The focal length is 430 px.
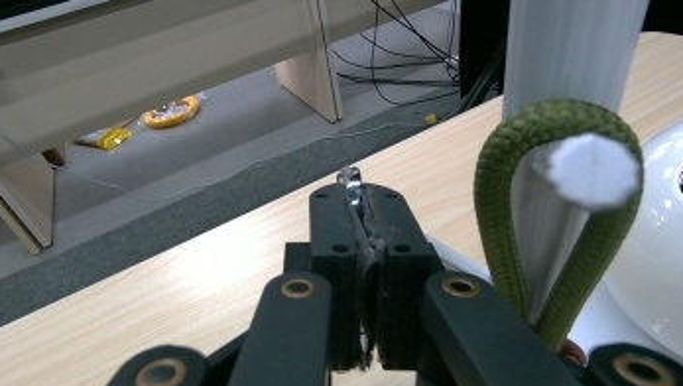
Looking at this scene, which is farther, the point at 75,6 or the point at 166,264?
the point at 75,6

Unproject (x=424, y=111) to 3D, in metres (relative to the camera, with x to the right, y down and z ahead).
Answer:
(0.333, -0.332, 1.752)

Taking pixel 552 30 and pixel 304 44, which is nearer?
pixel 552 30

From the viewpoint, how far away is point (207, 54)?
137.9 centimetres

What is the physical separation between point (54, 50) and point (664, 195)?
142.7 cm

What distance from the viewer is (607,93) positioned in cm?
7.3

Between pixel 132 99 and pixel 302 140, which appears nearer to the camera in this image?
pixel 132 99

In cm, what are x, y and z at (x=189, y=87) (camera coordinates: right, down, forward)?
(-51.2, -35.5, 141.0)

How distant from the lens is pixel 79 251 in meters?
1.38

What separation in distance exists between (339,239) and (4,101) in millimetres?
1482

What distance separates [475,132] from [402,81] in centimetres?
163.3

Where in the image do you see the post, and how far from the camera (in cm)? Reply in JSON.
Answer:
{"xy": [581, 12], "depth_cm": 6.5}

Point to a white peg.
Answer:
[587,170]

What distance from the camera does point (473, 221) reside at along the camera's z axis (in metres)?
0.34

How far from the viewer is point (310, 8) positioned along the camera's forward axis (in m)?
1.46

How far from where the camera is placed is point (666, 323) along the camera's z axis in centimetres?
19.8

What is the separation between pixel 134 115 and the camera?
1372 mm

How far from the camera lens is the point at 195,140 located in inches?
72.79

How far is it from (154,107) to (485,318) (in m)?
1.50
